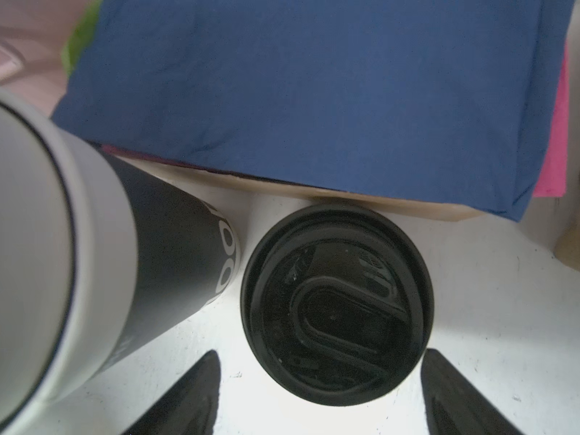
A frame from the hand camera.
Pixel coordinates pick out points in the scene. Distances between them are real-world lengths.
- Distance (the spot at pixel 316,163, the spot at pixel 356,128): 0.8 inches.
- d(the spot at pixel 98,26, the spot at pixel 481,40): 6.8 inches.
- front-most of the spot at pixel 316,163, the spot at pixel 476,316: The spot at pixel 316,163.
